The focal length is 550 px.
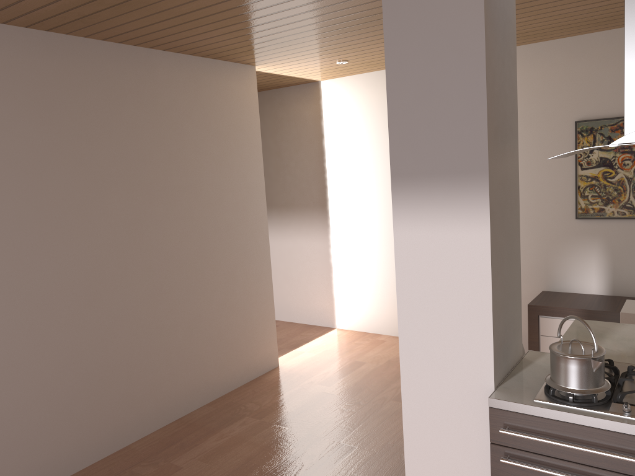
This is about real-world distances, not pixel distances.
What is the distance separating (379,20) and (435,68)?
1.63m

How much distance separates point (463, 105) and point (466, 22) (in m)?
0.29

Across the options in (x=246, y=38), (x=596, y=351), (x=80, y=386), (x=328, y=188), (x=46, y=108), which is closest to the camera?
(x=596, y=351)

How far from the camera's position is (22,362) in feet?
10.4

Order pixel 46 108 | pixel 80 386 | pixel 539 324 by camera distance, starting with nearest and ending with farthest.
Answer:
pixel 46 108, pixel 80 386, pixel 539 324

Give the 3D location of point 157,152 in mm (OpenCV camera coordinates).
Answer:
(-1142, -607, 3917)

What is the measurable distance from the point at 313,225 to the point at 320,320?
1084 mm

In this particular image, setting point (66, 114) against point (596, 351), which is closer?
point (596, 351)

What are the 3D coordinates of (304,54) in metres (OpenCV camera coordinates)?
(-0.10, -1.47, 4.39)

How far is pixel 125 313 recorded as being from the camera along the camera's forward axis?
3728mm

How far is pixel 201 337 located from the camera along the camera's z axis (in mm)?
4299

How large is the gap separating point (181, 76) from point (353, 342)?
10.1ft

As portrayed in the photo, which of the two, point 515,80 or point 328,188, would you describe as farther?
point 328,188

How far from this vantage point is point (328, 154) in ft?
19.3

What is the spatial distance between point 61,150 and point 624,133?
2.99 m

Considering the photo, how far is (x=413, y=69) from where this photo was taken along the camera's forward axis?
2.12 metres

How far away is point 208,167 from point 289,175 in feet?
6.54

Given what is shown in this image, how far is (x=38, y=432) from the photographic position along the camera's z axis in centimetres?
325

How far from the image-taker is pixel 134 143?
3762mm

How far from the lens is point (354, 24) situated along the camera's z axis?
141 inches

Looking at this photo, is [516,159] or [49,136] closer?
[516,159]

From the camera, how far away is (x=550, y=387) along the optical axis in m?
2.00

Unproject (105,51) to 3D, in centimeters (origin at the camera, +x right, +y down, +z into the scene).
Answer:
(-137, -121, 357)
